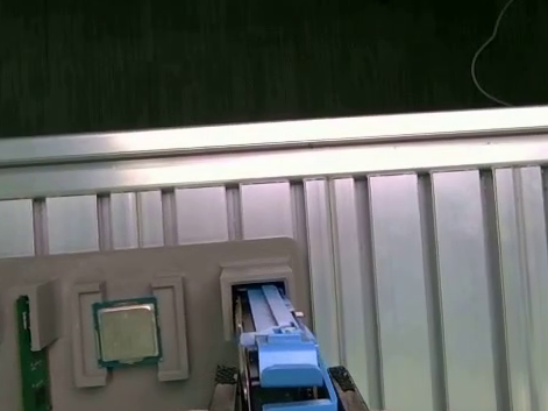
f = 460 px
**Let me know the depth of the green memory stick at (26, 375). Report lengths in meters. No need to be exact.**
0.24 meters

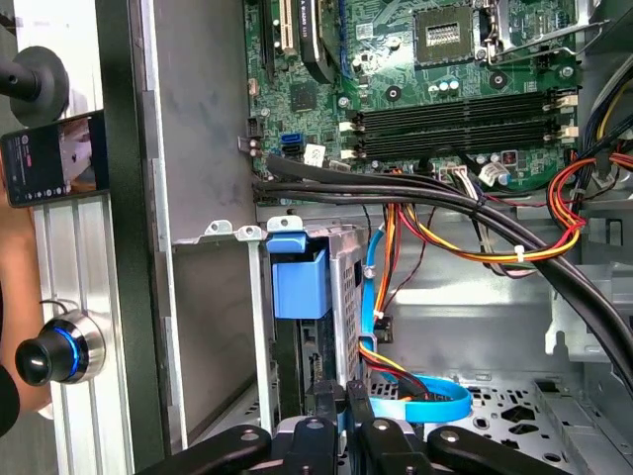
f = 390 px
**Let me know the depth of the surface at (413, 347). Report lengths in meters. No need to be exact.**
0.32 meters

